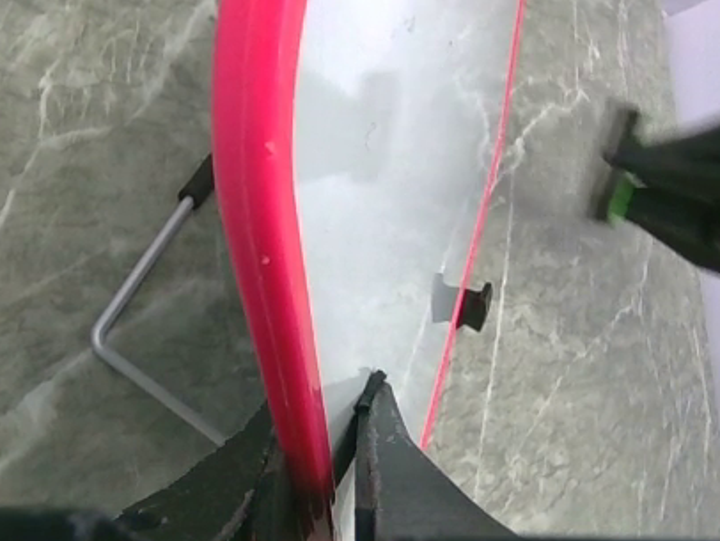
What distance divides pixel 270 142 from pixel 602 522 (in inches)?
20.08

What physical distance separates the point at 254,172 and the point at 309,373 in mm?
32

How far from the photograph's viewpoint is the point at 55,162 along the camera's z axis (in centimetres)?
25.4

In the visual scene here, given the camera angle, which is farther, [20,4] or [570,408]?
[570,408]

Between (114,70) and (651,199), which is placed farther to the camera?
(651,199)

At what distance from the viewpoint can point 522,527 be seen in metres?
0.428

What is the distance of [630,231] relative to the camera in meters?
0.638

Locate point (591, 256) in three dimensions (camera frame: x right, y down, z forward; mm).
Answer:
(190, -11, 569)

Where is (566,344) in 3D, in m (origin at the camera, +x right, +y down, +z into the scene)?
(0.153, 0.055, 0.510)

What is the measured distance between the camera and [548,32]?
58.2 cm

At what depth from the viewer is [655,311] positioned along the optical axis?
2.131 ft

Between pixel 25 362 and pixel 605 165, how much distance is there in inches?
11.73

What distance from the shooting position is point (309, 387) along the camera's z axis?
98 mm

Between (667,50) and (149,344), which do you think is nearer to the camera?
(149,344)

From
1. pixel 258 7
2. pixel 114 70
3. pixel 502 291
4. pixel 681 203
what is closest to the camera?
pixel 258 7

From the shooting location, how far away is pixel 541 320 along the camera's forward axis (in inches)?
19.29

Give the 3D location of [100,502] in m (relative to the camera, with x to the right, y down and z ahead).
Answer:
(-0.092, 0.083, 0.241)

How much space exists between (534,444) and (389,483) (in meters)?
0.394

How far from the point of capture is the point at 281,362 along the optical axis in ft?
0.302

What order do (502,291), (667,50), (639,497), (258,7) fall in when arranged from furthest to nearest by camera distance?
(667,50), (639,497), (502,291), (258,7)

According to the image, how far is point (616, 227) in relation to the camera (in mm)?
615

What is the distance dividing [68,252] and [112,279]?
0.019 m

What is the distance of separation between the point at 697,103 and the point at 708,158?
54.1 cm
